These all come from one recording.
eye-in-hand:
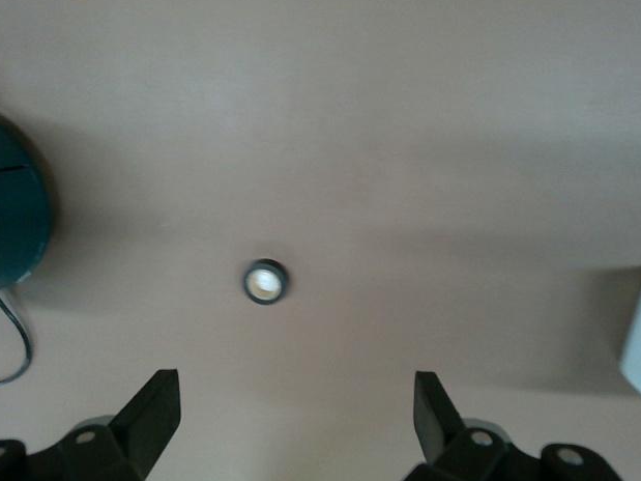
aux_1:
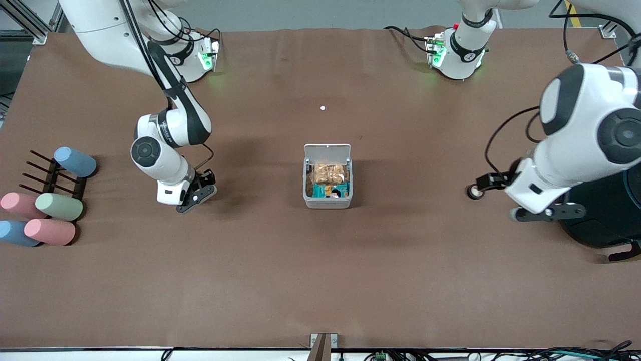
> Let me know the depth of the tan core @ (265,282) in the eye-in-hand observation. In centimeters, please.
Its depth is about 48.1 centimeters.
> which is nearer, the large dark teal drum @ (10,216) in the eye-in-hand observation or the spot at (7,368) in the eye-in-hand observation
I'd say the large dark teal drum @ (10,216) in the eye-in-hand observation.
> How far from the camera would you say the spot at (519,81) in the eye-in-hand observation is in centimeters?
Approximately 39.9 centimeters.
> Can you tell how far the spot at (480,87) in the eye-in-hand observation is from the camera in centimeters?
Approximately 40.4 centimeters.
